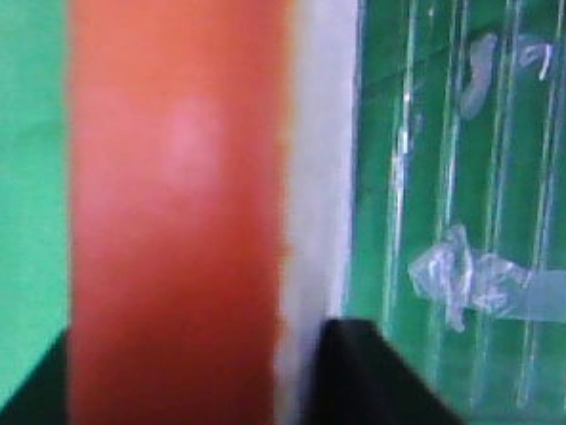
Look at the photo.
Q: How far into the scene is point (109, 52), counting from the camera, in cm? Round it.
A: ~8 centimetres
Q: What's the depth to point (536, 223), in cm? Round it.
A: ~22 centimetres
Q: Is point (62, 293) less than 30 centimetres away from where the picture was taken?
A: yes
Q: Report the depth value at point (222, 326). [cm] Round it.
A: ~8 centimetres
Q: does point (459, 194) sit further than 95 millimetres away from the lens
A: yes
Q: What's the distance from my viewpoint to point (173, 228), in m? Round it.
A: ~0.08 metres
